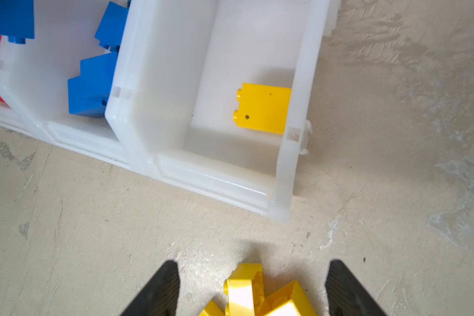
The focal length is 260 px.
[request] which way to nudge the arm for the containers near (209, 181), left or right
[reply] Left.
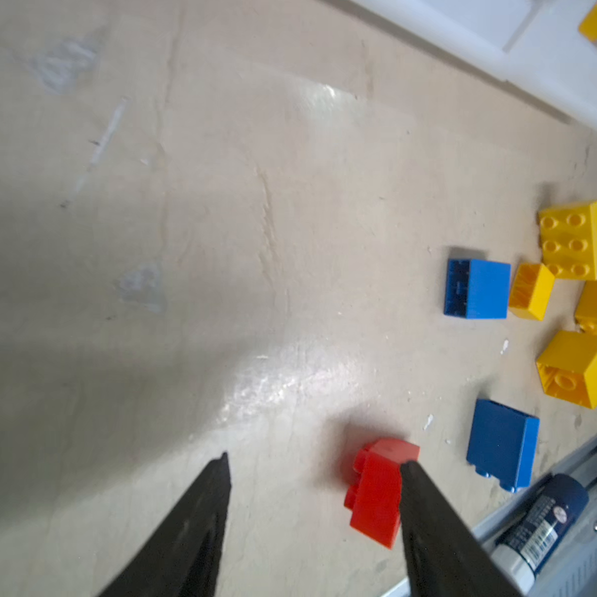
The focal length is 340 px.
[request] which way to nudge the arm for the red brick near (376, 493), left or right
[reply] Right.
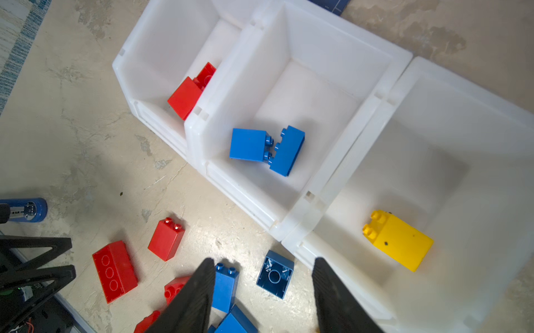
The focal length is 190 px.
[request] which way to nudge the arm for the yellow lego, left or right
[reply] Right.
